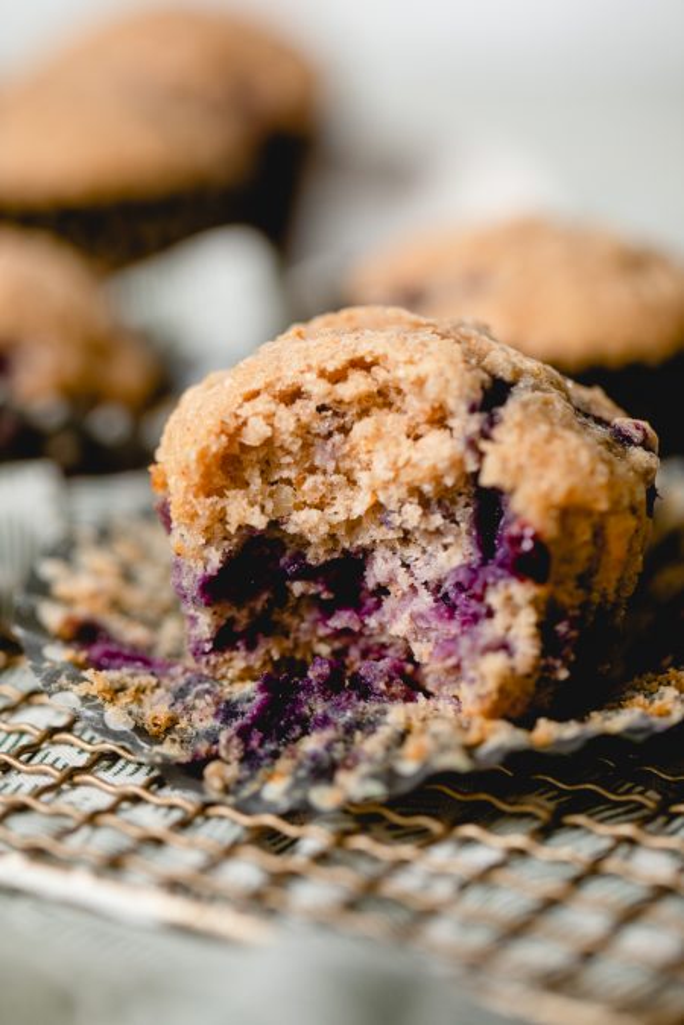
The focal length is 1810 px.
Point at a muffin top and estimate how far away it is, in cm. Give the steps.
Position in the image: (391, 436)
Edges: (163, 436), (651, 432)
Apparent size = sqrt((651 - 163)^2 + (436 - 432)^2) = 488 px
True size ≈ 6.8 cm
Distance from the camera = focal length * true size / apparent size = 1810 * 6.8 / 488 = 25.2 cm
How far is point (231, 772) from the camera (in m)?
0.24
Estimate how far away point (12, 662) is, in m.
0.29
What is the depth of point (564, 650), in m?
0.24
